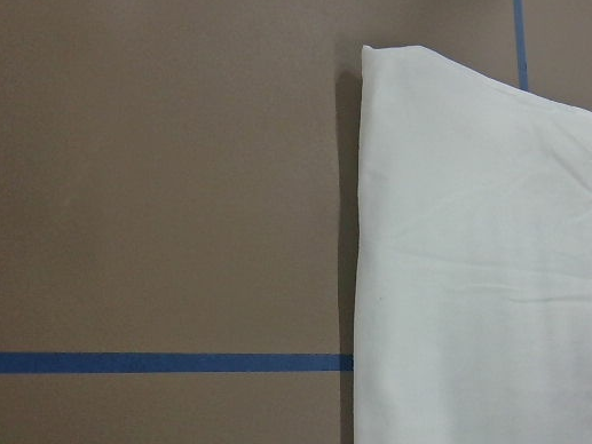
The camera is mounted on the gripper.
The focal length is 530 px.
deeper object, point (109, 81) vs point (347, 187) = Point (347, 187).
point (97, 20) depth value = 12.0 inches.
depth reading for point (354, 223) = 13.6 inches.
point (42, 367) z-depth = 10.2 inches.
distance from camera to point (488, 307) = 14.6 inches.
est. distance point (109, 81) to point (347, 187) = 6.2 inches.
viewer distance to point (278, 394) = 11.9 inches.
